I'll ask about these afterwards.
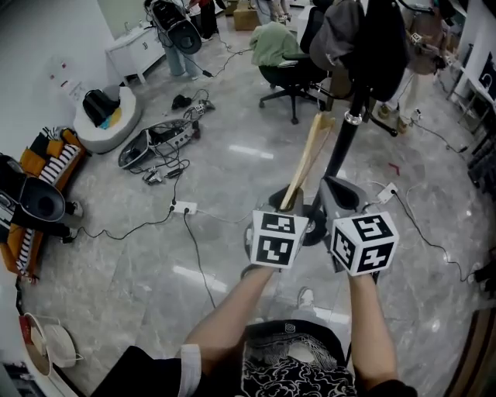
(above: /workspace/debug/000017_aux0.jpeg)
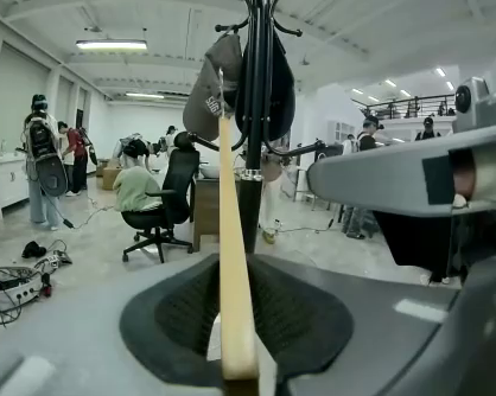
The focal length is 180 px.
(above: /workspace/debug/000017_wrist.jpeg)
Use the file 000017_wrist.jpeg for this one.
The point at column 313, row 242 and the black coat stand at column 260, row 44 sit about eight feet from each other.
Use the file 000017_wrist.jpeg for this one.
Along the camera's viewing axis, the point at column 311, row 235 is eight feet out.
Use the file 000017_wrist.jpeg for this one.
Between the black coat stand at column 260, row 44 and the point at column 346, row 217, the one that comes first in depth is the black coat stand at column 260, row 44.
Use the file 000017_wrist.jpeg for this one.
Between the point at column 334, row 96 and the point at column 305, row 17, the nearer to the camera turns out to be the point at column 305, row 17.
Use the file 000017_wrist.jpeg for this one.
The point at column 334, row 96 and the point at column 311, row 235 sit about twelve feet from each other.
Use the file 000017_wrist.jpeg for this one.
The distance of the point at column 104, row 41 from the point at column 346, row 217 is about fifteen feet.
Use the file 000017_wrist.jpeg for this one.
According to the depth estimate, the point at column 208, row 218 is six feet from the camera.
